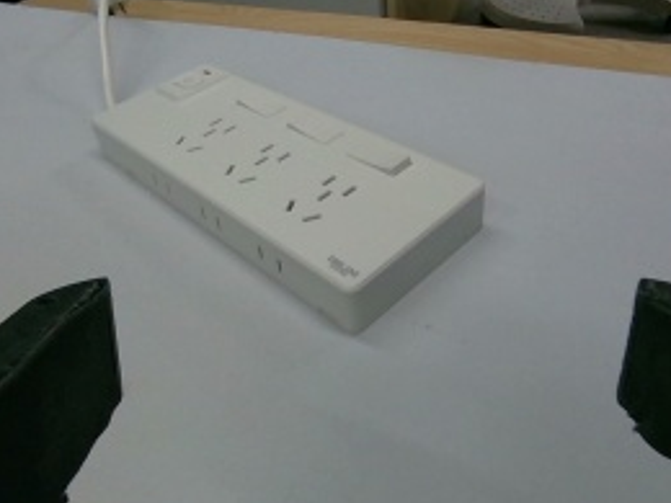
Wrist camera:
the power strip at 287,192 distance from pixel 517,264 (cm): 10.4
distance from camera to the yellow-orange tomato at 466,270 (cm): yellow-orange tomato not visible
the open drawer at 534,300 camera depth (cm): not in frame
